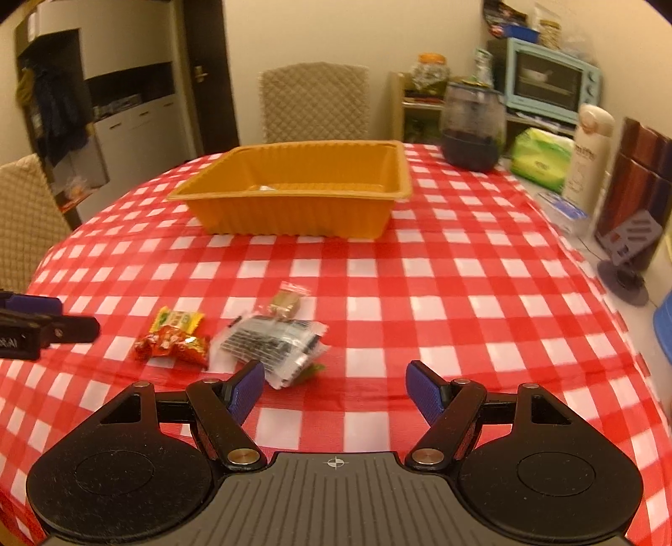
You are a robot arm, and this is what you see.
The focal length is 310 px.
(1) what depth is the yellow-and-green candy wrapper at pixel (178, 319) at
Report lengths in millimeters. Roughly is fine. Answer in a sentence.
Solution: I'd say 244 mm.
(2) The brown biscuit at pixel (287, 301) vs the point at (289, 360): is the first one farther from the camera?
Solution: Yes.
(3) How far does the camera sit from the point at (95, 303) in millimeters? Roughly is fine. Tell me briefly.
Solution: 282 mm from the camera.
(4) In this picture, how far from the camera is the point at (332, 161) in millimeters? Roughly is fine. Answer in a sentence.
Solution: Its depth is about 445 mm.
(5) In terms of distance from the camera, by what margin does the point at (344, 95) exceed the point at (76, 371) in millimeters? Roughly is fine. Tell me briefly.
Solution: 824 mm, approximately.
